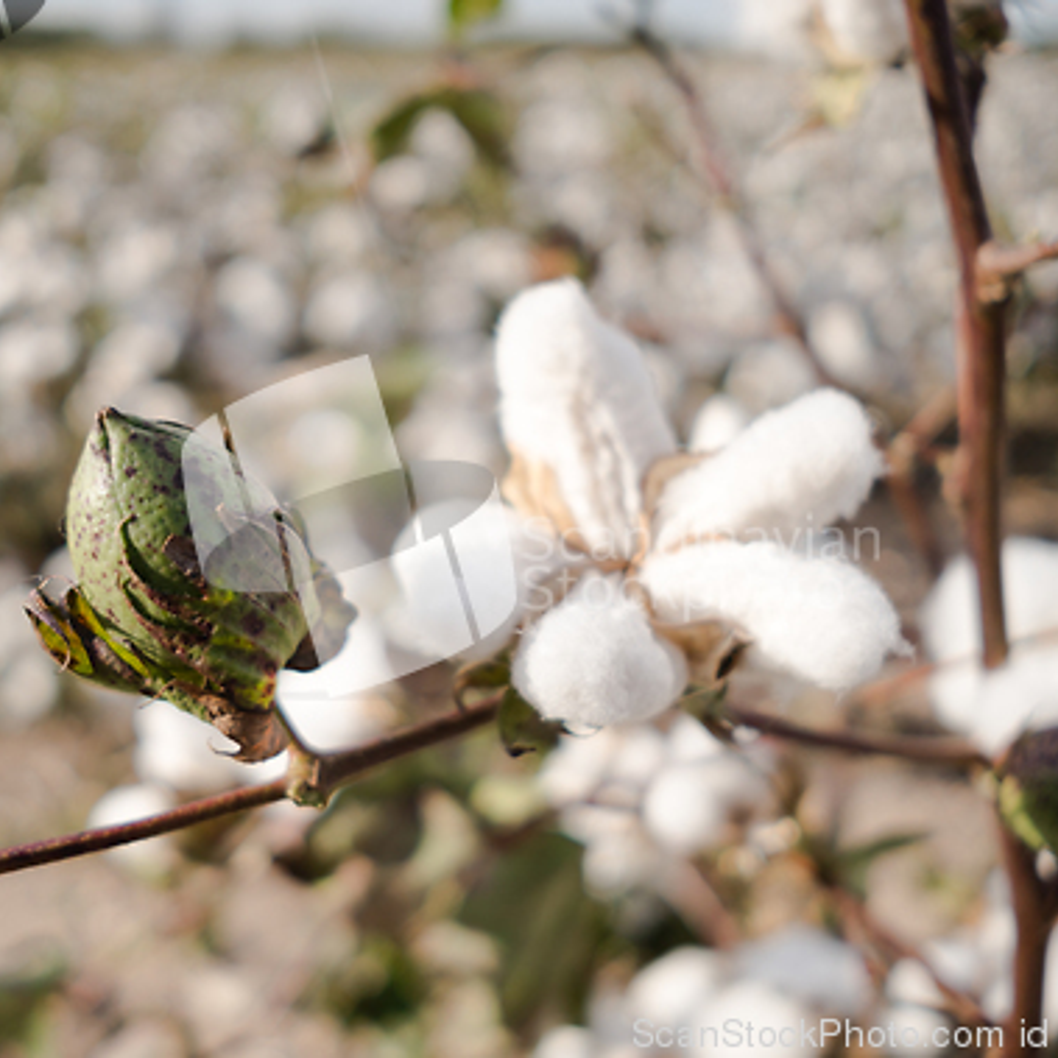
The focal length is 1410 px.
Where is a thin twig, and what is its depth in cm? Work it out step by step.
Location: (863, 741)
Endpoints: (727, 718), (989, 763)
Size in pixels = sqrt((989 - 727)^2 + (763 - 718)^2) = 266 px
Physical size ≈ 4.3 cm
Distance from the camera = focal length * physical size / size in pixels = 1410 * 4.3 / 266 = 22.8 cm
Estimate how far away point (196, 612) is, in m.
0.160
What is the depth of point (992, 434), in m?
0.217
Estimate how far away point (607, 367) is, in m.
0.196
